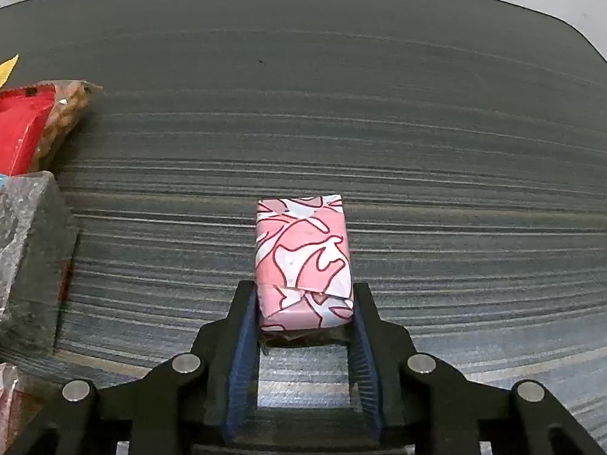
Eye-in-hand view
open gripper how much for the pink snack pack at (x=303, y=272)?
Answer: 2.9 centimeters
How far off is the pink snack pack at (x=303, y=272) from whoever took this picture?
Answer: 11.2 centimeters
